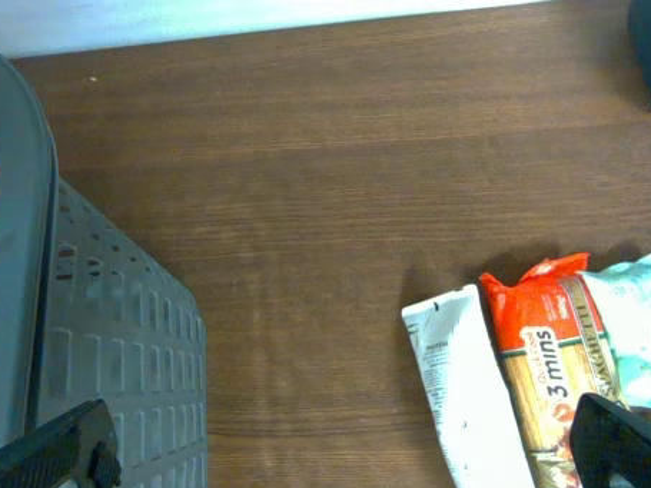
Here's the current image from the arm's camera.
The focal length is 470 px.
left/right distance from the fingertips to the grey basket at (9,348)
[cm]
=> left 10.1
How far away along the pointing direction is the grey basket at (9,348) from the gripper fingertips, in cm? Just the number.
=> 4.1
